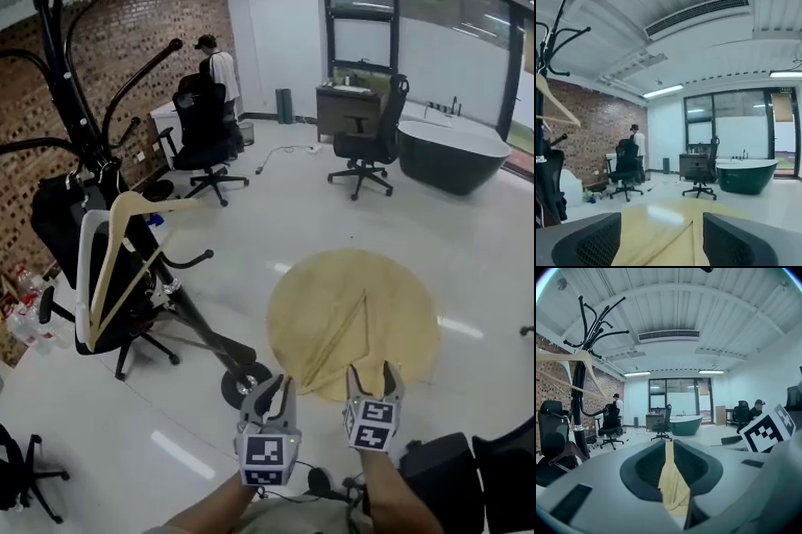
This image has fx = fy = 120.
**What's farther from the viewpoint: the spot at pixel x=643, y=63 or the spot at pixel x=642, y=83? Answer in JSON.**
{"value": "spot at pixel x=642, y=83"}

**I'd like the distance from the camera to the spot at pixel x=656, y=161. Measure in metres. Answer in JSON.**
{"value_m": 6.06}

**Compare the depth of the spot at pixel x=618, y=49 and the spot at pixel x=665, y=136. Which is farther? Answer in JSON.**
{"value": "spot at pixel x=665, y=136"}

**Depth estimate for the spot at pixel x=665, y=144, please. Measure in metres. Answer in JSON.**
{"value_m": 5.93}

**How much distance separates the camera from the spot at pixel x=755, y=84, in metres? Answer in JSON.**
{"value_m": 4.45}

